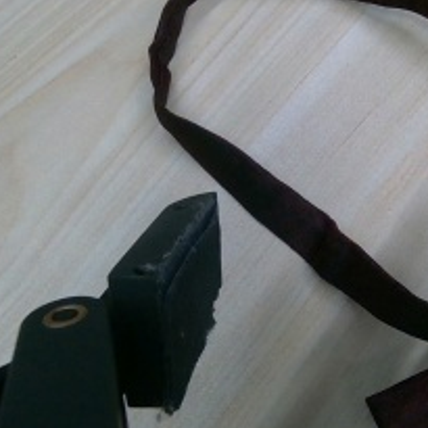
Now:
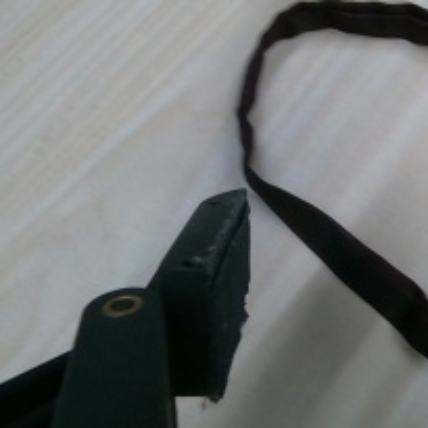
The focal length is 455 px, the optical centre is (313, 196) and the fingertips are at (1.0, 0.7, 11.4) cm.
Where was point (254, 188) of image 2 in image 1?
[169, 128]
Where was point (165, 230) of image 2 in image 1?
[75, 173]
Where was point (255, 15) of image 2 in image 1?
out of view
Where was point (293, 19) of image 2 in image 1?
out of view
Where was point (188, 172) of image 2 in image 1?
[104, 117]
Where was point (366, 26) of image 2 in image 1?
out of view
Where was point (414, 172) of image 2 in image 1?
[333, 112]
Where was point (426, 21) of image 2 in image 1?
out of view
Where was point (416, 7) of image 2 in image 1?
out of view
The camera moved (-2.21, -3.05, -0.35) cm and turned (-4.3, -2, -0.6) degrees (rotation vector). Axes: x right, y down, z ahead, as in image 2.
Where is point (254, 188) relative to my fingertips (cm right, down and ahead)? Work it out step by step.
Same point in image 1: (169, 128)
Lens distortion: small
Without the rotation = (169, 128) rotated by (4.3, 2, 0.6) degrees = (185, 92)
Parallax in y = 92 − 188 = -96 px
Pixels from centre = 92 − 196 = -104 px
Depth = (focal length × move down − pixels from centre × move ahead) ÷ parallax = (455 × (-3.05) − (-104) × (-0.35)) ÷ (-96) = (-1387.75 − 36.4) ÷ (-96) = -1424.15 ÷ (-96) = 14.8 cm
Right of the camera = (x − centre x) × depth ÷ focal length = (254 − 313) × 14.8 ÷ 455 = -1.9 cm
Down from the camera = (y − centre y) × depth ÷ focal length = (188 − 196) × 14.8 ÷ 455 = -0.3 cm
Offset = (right, down, depth) − fingertips = (-1.9, -0.3, 14.8) − (1.0, 0.7, 11.4) = (-2.9, -1.0, 3.4) cm
Between the fingers? no
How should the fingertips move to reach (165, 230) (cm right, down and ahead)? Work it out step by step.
Same point in image 1: (75, 173)
Lens distortion: small
Without the rotation = (75, 173) rotated by (4.3, 2, 0.6) degrees = (94, 137)
Parallax in y = 137 − 230 = -93 px
Pixels from centre = 137 − 196 = -59 px
Depth = (focal length × move down − pixels from centre × move ahead) ÷ parallax = (455 × (-3.05) − (-59) × (-0.35)) ÷ (-93) = (-1387.75 − 20.65) ÷ (-93) = -1408.4 ÷ (-93) = 15.1 cm
Right of the camera = (x − centre x) × depth ÷ focal length = (165 − 313) × 15.1 ÷ 455 = -4.9 cm
Down from the camera = (y − centre y) × depth ÷ focal length = (230 − 196) × 15.1 ÷ 455 = 1.1 cm
Offset = (right, down, depth) − fingertips = (-4.9, 1.1, 15.1) − (1.0, 0.7, 11.4) = (-5.9, 0.4, 3.7) cm
Between the fingers? no
